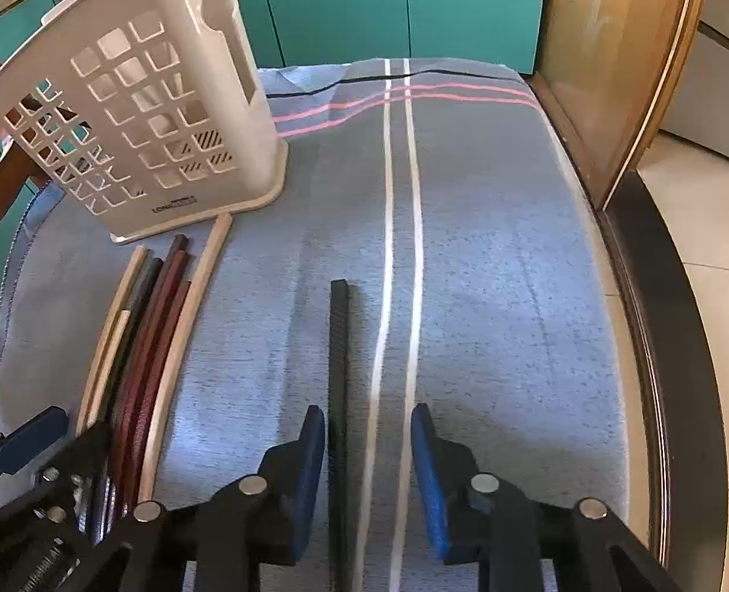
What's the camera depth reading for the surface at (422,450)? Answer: 9.5 centimeters
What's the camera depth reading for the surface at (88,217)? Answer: 22.7 centimeters
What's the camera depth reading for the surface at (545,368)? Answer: 12.5 centimeters
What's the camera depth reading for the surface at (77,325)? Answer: 18.2 centimeters
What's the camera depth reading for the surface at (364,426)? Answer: 13.2 centimeters
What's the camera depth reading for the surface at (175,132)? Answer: 15.0 centimeters
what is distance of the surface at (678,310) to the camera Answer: 57.5 centimeters
